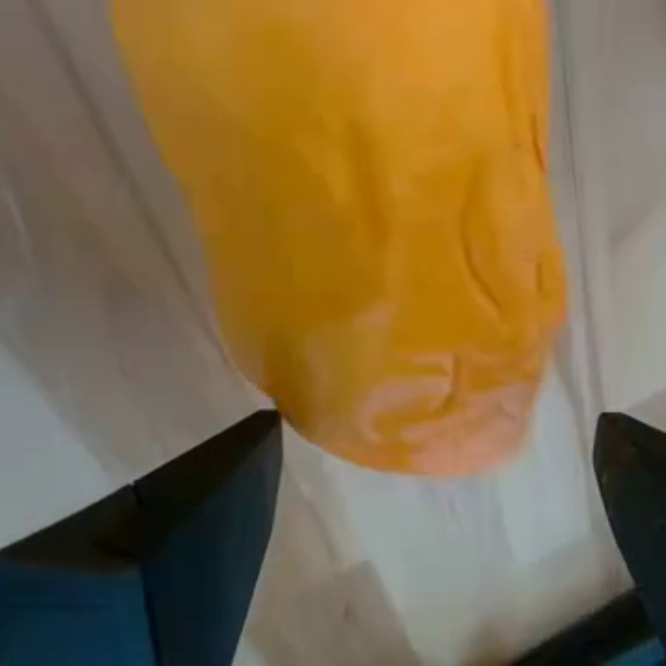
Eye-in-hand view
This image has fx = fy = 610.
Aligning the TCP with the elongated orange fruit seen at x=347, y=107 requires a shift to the left.
